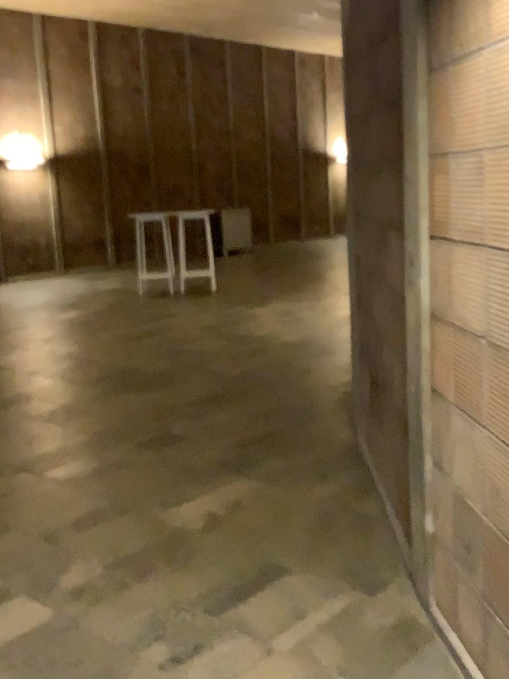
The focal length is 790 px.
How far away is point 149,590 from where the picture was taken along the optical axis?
10.0 ft

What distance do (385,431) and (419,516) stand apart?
2.16ft

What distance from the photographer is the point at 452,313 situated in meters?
2.36

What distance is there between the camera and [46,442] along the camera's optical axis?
4863mm

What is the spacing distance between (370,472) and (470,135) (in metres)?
2.31

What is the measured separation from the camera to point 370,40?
3.63 metres

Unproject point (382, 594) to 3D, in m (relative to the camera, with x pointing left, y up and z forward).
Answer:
(-0.47, -0.94, 2.94)

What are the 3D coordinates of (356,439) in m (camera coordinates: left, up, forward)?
(-0.58, -0.56, 4.46)

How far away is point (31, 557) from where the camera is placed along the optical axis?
11.2 feet

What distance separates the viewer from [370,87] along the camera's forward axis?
3.70 metres

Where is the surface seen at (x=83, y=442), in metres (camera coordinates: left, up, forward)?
(1.04, -0.62, 4.83)

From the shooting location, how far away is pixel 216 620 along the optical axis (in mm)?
2832

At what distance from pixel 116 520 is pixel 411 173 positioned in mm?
2138

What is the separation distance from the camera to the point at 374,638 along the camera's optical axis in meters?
2.66

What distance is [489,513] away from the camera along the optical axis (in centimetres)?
217

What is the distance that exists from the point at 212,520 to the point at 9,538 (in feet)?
2.98
